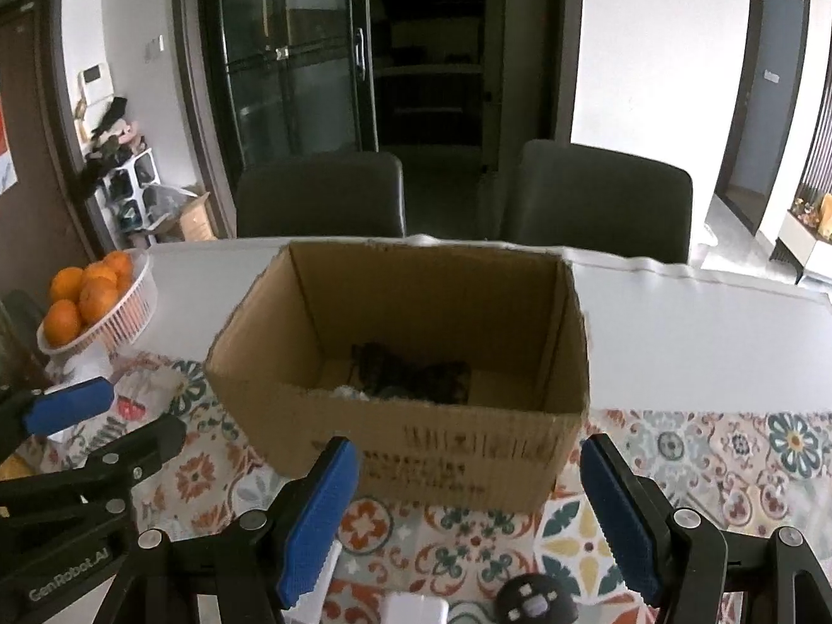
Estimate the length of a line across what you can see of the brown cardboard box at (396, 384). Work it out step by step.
Physical size ≈ 20.1 cm
Edges: (386, 499), (409, 245)
Size in pixels = √((409 - 386)² + (499 - 245)²) = 255 px
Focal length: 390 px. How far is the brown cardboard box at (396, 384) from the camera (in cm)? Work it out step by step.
Depth = focal length × physical size / size in pixels = 390 × 20.1 / 255 = 30.7 cm
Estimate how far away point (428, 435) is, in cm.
20.6
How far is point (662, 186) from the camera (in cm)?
64.8
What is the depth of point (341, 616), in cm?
22.7
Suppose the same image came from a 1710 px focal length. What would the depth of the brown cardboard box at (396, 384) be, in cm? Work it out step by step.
Depth = focal length × physical size / size in pixels = 1710 × 20.1 / 255 = 134.8 cm
